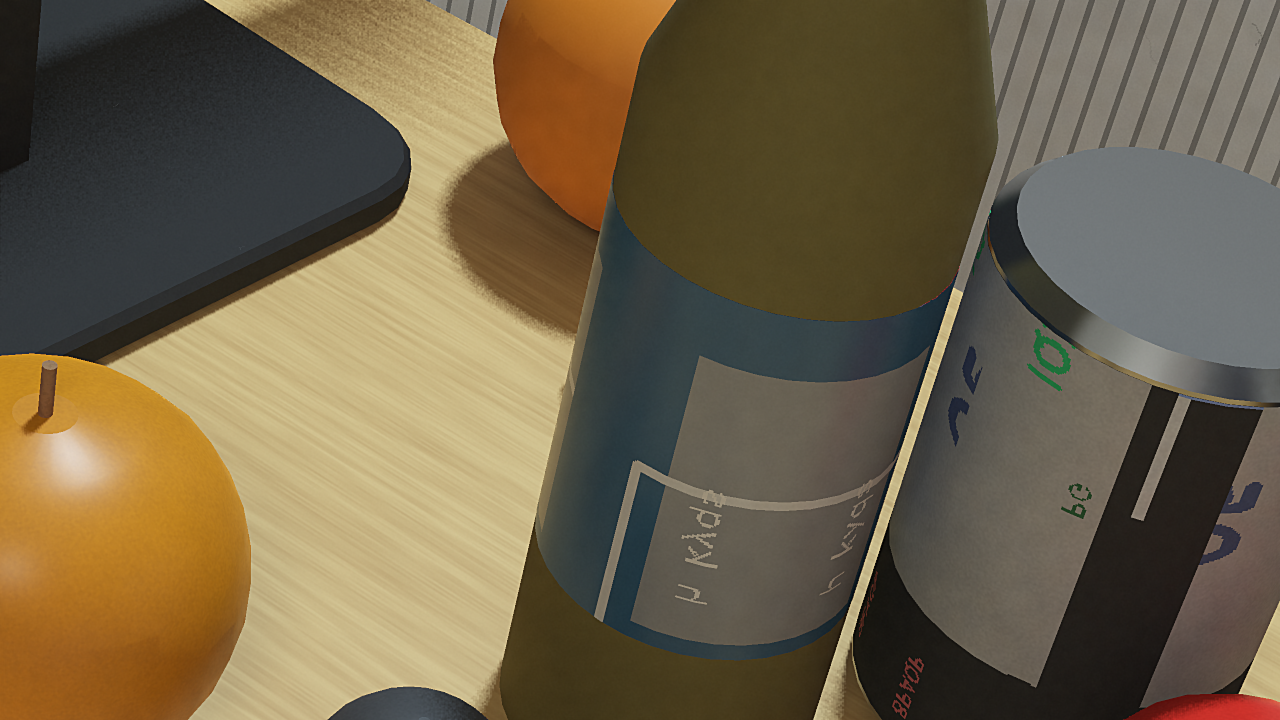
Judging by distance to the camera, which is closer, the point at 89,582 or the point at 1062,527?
the point at 89,582

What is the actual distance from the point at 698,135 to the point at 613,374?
51mm

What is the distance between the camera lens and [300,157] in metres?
0.653

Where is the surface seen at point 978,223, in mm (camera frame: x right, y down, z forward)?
(116, -47, 984)

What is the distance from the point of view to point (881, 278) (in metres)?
0.455

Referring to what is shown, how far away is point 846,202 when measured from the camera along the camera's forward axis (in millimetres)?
443

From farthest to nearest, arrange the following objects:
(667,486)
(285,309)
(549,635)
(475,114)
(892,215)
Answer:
(475,114)
(285,309)
(549,635)
(667,486)
(892,215)

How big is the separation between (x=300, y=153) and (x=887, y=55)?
246 mm

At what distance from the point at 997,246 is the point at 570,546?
9.1cm

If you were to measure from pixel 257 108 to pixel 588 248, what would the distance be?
8.4 centimetres

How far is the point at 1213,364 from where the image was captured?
1.570ft

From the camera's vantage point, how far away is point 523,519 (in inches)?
22.96

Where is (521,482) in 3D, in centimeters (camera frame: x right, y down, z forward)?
(-2.5, 2.5, 59.2)

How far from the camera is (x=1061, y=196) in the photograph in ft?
1.677

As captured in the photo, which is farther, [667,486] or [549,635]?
[549,635]

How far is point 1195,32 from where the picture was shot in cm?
90.6

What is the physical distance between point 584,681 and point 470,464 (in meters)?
0.093

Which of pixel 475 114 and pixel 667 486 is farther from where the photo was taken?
pixel 475 114

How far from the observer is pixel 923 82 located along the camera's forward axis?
441mm

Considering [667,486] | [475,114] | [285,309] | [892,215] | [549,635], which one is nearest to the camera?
[892,215]

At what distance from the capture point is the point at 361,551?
1.857 feet

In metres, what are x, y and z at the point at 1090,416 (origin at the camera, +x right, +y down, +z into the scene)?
(0.077, 0.010, 0.487)

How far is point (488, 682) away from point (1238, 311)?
157 millimetres
